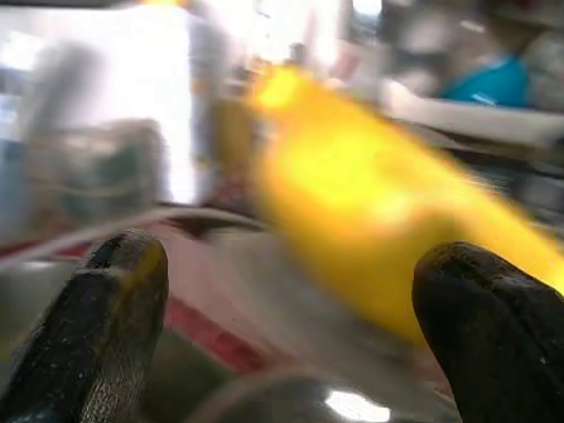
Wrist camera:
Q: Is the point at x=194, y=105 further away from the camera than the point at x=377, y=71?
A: No
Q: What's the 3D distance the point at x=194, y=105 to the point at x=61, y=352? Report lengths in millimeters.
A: 486 mm
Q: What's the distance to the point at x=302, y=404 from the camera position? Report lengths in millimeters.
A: 277 mm
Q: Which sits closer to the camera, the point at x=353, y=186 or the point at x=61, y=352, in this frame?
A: The point at x=61, y=352
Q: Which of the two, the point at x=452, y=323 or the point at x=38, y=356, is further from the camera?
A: The point at x=452, y=323
